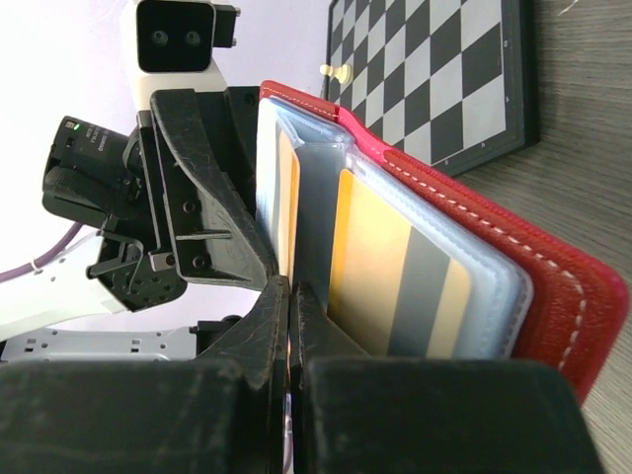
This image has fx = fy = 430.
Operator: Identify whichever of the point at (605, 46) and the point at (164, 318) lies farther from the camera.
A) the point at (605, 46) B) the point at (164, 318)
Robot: B)
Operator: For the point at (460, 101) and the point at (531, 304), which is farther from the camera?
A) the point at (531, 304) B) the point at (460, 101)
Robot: B)
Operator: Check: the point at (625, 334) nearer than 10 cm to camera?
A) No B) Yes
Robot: A)
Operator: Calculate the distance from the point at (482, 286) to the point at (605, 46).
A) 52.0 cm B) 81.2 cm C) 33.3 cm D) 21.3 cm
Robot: D)
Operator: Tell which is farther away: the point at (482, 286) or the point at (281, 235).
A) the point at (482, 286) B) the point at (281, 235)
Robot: B)
